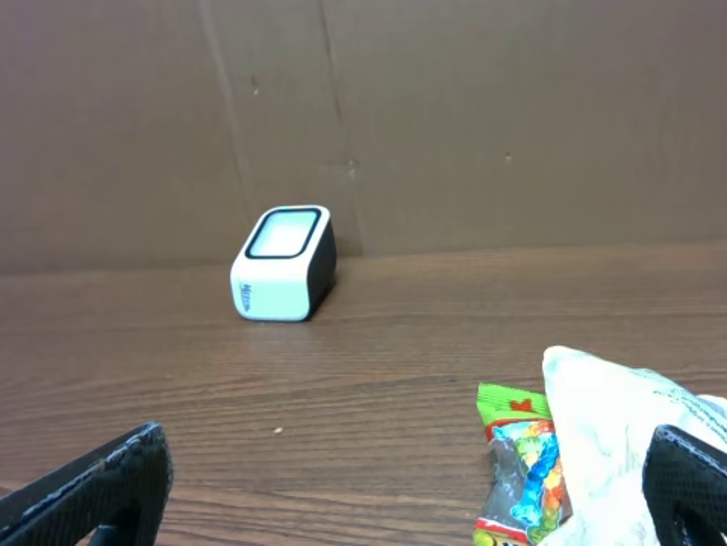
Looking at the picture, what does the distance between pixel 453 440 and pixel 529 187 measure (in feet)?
1.146

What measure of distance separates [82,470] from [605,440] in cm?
23.0

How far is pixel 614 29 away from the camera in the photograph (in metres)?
0.485

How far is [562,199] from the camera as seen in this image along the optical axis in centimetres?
57.1

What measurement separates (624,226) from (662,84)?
162 mm

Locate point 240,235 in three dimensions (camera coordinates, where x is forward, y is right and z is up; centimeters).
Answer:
(69.7, -16.9, 5.1)

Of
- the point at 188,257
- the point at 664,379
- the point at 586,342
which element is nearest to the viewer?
the point at 664,379

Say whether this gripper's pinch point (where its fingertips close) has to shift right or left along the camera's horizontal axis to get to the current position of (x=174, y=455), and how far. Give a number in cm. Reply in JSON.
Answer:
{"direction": "left", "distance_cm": 14.7}

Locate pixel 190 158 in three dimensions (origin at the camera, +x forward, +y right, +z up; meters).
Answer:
(0.664, -0.226, 0.150)

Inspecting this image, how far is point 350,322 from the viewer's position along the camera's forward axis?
50.7cm

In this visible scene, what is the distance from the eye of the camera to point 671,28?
47.2 cm

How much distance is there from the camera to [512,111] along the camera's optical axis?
21.41 inches

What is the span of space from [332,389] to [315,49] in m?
0.386

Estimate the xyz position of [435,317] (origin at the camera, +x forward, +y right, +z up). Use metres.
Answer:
(0.489, 0.073, -0.045)

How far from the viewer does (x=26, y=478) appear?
15.00 inches

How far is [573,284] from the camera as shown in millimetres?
504

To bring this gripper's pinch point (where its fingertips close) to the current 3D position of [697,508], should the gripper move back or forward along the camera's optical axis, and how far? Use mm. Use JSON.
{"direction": "back", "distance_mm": 20}

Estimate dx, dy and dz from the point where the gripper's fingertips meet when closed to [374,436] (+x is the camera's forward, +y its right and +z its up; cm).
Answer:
(26.1, 0.1, -8.3)

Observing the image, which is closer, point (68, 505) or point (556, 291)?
point (68, 505)

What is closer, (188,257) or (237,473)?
(237,473)

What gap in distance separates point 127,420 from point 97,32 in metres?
0.477

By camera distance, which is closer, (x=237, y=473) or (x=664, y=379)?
(x=664, y=379)

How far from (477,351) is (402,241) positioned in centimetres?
24.7

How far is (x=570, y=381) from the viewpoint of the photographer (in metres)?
0.262

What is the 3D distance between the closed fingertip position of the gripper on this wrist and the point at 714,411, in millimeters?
204

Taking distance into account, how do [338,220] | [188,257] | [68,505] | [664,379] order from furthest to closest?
[188,257], [338,220], [664,379], [68,505]

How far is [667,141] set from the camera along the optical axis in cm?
51.7
